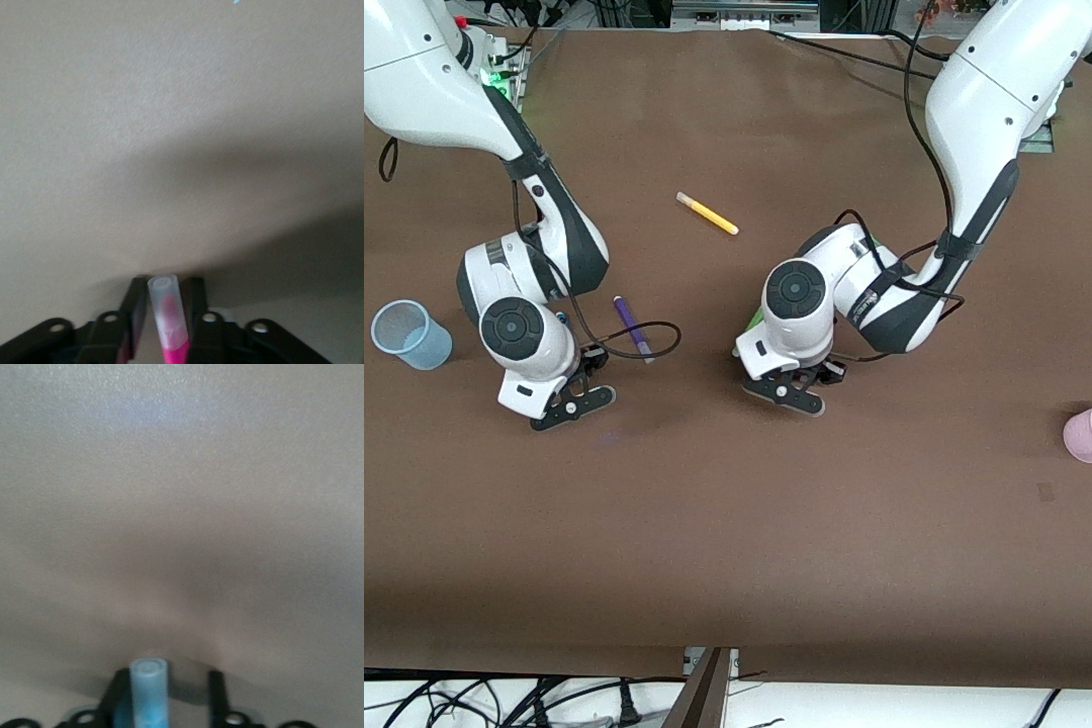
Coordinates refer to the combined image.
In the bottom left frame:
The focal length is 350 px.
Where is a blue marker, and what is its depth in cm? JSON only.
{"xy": [149, 710], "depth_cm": 15.3}
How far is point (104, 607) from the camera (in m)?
0.150
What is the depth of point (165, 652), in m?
0.156
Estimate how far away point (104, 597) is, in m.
0.149
